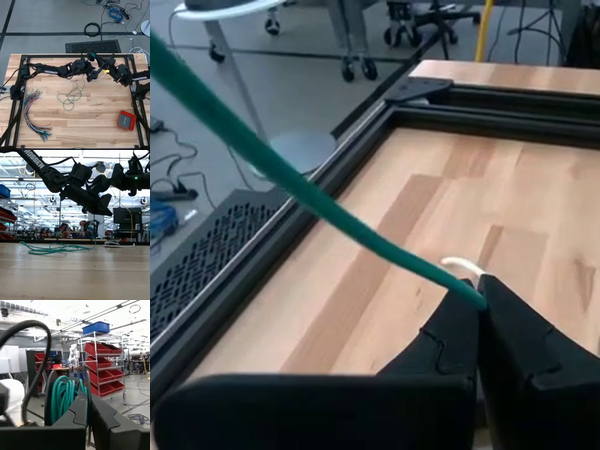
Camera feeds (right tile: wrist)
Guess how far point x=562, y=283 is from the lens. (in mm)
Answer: That's 251 millimeters.
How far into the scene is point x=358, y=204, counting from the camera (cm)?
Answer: I'd say 35.2 centimeters.
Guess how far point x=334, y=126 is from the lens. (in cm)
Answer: I'd estimate 206.9 centimeters.
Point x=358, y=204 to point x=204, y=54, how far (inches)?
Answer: It's about 130.3 inches.
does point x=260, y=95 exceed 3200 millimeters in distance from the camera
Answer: no
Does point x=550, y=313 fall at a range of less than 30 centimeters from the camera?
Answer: yes
